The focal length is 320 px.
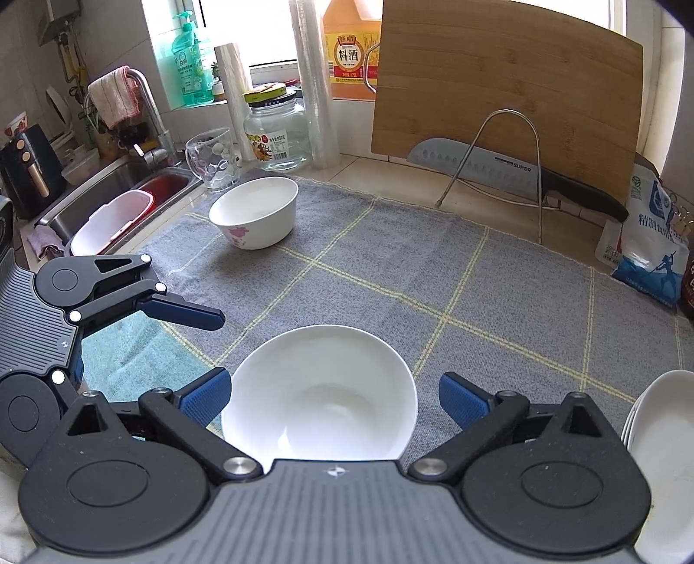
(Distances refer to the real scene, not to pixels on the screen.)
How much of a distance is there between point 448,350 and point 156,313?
0.230 meters

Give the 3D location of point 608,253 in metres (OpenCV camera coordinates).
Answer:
(0.356, -0.058, 0.308)

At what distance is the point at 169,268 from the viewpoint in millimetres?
376

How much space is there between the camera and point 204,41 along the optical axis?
57.5 centimetres

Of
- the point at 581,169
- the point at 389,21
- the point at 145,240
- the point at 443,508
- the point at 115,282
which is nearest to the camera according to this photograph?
the point at 443,508

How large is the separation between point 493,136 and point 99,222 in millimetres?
774

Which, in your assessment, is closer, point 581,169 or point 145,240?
point 581,169

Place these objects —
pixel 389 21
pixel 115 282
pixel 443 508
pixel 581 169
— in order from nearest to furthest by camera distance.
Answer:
pixel 443 508, pixel 115 282, pixel 581 169, pixel 389 21

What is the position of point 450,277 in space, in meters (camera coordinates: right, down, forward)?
(0.118, -0.021, 0.321)

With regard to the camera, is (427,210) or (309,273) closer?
(309,273)

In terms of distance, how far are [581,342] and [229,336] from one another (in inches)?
13.66

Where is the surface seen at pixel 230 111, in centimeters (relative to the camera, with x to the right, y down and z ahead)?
(-20.0, -35.3, 51.5)

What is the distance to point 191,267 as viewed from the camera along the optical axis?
375mm

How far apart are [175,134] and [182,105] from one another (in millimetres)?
97

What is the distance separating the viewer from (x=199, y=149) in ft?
1.456

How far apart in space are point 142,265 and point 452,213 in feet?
1.172

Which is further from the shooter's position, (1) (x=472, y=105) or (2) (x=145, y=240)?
(2) (x=145, y=240)

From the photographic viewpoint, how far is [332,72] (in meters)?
0.450

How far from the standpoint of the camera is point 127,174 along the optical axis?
864 millimetres

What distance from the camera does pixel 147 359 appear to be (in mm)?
287

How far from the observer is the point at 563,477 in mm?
42

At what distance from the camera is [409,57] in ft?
1.076

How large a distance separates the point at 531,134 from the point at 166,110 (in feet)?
3.016
